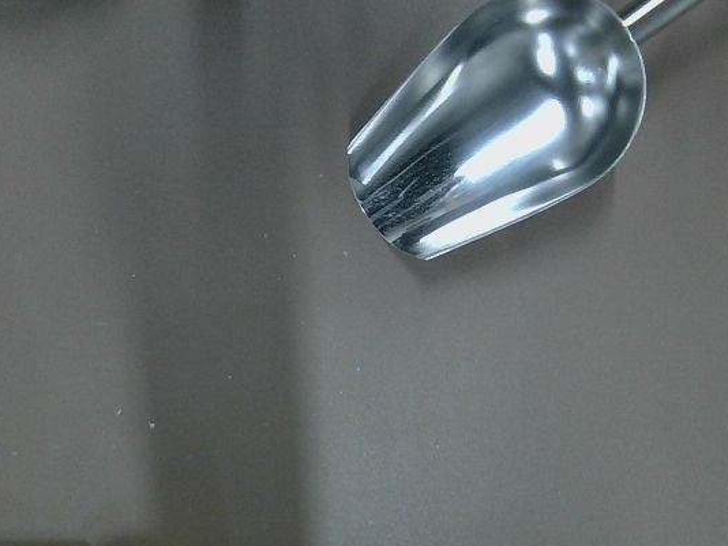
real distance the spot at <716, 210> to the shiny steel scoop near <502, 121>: 13 cm
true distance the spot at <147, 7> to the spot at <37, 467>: 26 cm
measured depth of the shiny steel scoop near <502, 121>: 31 cm
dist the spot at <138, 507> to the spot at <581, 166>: 30 cm
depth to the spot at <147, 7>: 34 cm
